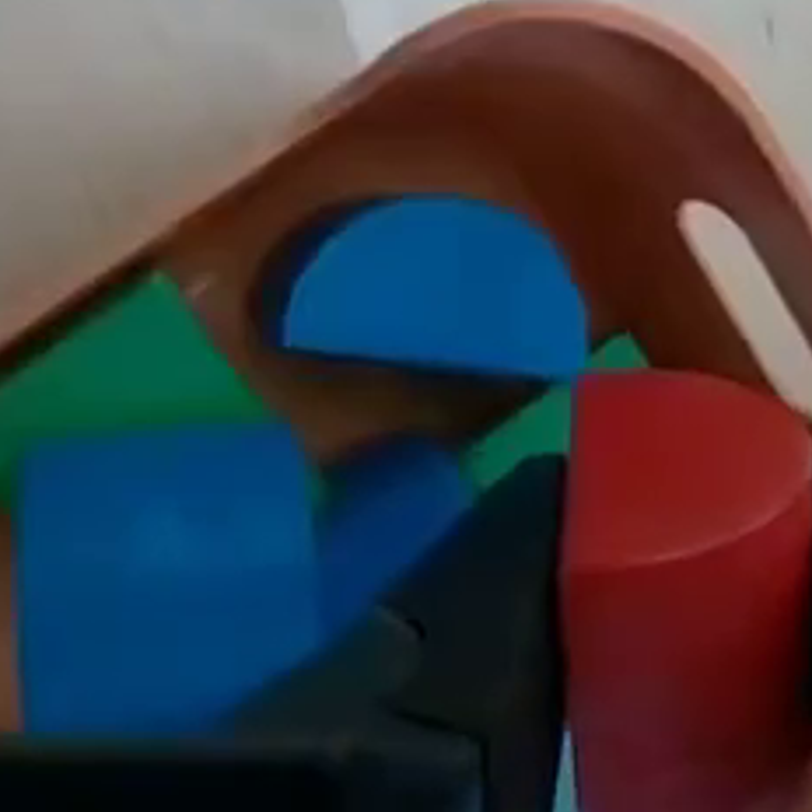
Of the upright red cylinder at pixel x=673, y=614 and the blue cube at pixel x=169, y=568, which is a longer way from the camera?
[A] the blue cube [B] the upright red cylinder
A
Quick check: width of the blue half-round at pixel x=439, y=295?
2.0 centimeters
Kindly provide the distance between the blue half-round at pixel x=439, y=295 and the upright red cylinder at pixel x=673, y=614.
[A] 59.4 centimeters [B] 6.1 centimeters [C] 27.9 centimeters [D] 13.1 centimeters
B
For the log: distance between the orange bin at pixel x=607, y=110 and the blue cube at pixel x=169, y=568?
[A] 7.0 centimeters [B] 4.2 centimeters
A
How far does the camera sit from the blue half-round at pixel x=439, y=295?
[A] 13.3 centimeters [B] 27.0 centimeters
A
